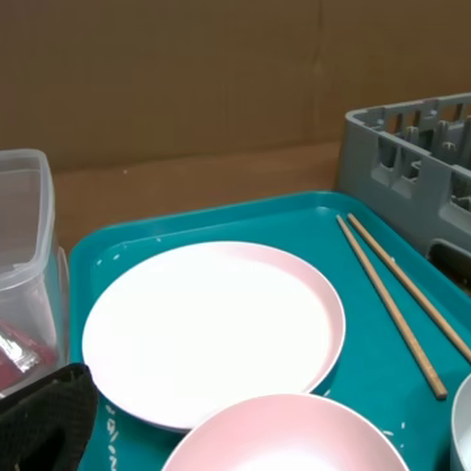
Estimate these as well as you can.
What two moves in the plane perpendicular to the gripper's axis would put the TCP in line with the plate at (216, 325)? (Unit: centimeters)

6.5 centimeters left; 13.3 centimeters down.

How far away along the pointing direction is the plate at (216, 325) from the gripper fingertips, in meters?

0.193 meters.

